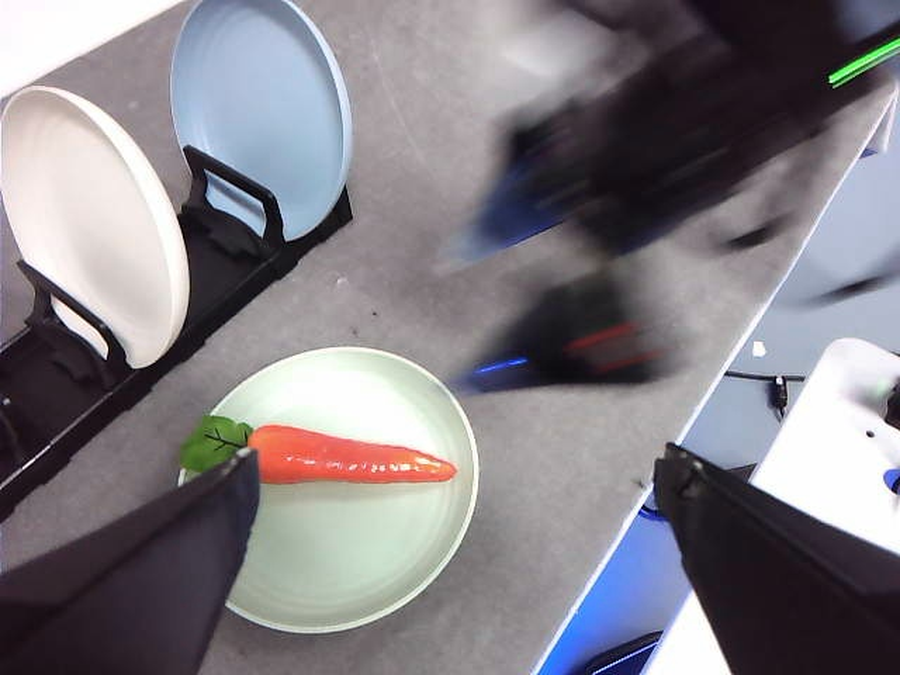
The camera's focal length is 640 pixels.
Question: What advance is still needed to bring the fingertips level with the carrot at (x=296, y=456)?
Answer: 256 mm in the pointing direction.

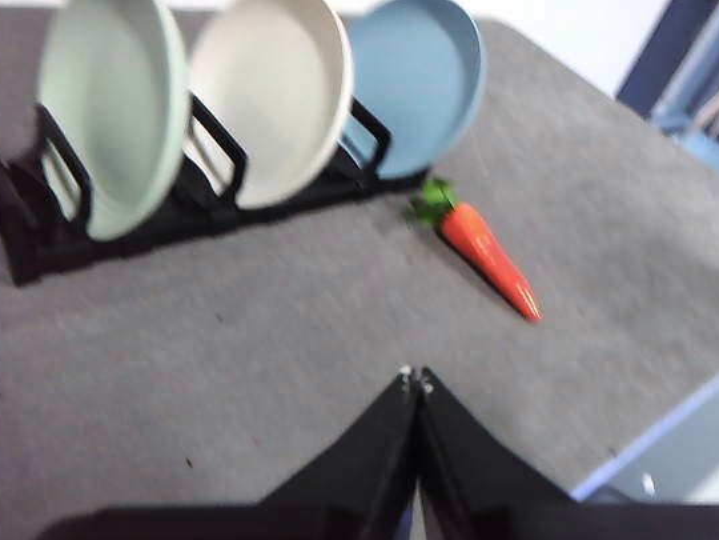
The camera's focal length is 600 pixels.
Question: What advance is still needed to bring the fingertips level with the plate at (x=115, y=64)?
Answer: 370 mm in the pointing direction.

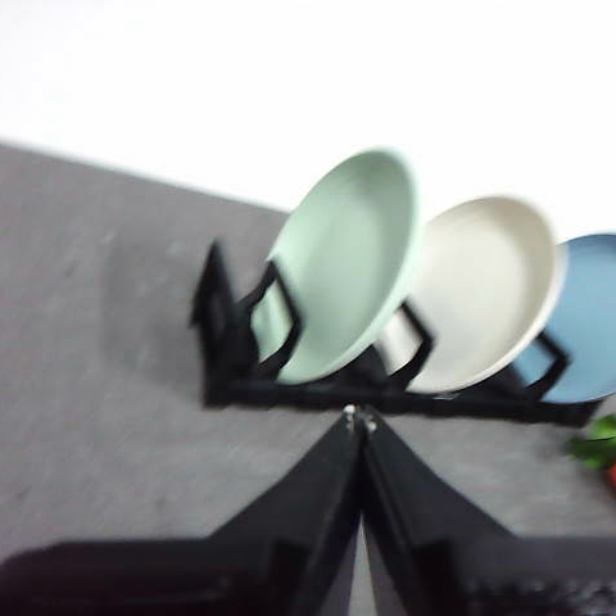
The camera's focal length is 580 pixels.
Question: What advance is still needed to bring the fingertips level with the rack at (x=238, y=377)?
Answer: 281 mm in the pointing direction.

